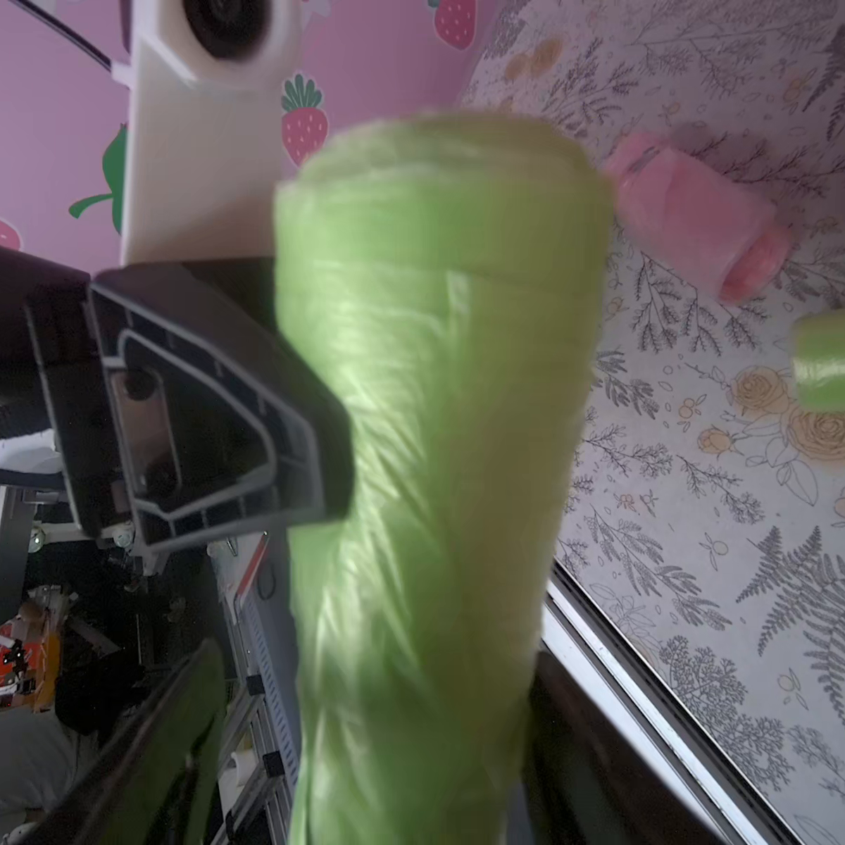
Looking across the image horizontally, which side of the pink roll are the gripper fingers on?

Left

Should the gripper go down or up in the frame to narrow its gap to the pink roll?

Up

